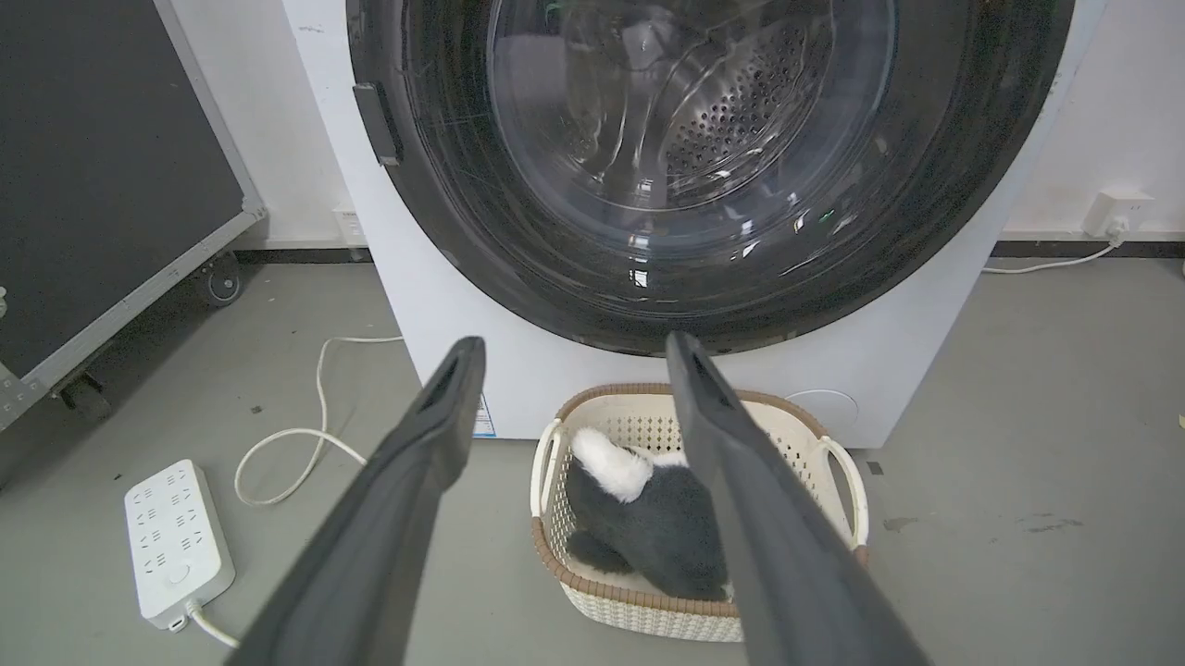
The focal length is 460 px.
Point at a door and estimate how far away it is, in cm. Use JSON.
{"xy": [443, 213], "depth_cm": 39.2}
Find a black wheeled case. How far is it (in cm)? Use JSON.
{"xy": [93, 166], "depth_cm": 69.1}
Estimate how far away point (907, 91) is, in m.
0.316
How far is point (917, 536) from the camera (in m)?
0.526
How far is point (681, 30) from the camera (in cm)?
35.1
